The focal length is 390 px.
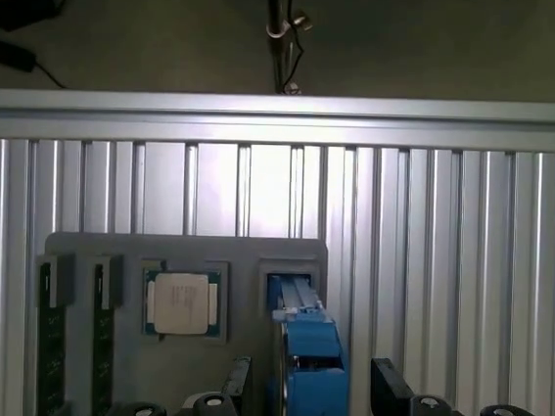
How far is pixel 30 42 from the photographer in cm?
114.0

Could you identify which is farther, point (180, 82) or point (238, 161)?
point (180, 82)

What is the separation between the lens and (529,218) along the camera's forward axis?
0.286 m

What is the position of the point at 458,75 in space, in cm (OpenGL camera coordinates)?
(51.9, 37.8, -110.0)

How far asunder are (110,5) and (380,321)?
4.067ft

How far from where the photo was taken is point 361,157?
288 mm

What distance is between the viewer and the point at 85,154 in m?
0.292

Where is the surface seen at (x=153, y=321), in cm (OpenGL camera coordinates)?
(-8.7, -8.0, -26.8)

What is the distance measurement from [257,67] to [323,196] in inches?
36.76

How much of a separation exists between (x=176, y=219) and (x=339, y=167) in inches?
4.99

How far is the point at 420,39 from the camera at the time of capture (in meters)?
1.105

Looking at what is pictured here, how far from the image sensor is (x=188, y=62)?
44.59 inches

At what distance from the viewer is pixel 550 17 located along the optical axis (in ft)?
3.654

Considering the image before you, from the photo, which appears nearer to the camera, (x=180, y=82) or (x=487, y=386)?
(x=487, y=386)

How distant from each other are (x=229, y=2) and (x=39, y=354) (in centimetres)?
112.8

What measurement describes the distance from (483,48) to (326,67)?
1.502 feet

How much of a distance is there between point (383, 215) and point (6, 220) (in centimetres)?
28.2

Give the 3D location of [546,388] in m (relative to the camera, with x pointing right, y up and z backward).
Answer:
(0.202, -0.135, -0.280)

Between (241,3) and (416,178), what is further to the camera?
(241,3)

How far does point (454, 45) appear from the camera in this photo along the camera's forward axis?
1106 mm

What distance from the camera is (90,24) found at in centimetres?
114.2
